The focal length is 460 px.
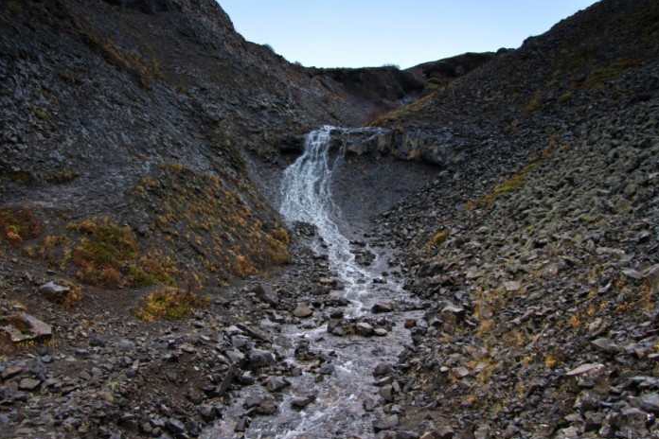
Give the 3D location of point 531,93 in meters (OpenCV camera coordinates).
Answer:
(20.21, -12.65, 46.48)

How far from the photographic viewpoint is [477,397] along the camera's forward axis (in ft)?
38.2

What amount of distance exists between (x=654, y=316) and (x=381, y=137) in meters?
39.5

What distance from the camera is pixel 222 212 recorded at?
2842 centimetres

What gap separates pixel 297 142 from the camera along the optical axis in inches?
1916

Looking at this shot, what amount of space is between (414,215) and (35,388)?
97.5 feet

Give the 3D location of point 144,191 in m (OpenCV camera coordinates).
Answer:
(-9.84, -1.48, 24.16)

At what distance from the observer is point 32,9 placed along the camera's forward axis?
99.9 feet

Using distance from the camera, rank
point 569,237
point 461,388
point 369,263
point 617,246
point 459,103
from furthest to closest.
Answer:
1. point 459,103
2. point 369,263
3. point 569,237
4. point 617,246
5. point 461,388

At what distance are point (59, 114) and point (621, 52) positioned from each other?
46.6 metres

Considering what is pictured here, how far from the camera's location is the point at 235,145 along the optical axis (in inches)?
1516

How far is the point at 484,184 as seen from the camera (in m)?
34.2

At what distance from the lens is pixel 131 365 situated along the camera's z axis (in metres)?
13.4

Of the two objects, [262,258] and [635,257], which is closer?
[635,257]

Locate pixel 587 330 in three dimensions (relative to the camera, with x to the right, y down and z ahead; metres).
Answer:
(6.26, 2.70, 11.27)

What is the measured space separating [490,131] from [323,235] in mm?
20025

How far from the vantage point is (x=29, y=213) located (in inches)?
744

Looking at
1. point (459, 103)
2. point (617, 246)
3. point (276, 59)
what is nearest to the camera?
point (617, 246)

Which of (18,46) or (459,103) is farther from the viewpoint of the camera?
(459,103)

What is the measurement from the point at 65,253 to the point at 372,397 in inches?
519

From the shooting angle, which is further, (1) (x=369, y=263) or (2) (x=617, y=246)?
(1) (x=369, y=263)

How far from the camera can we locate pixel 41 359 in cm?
1247

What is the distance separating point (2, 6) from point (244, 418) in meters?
30.4
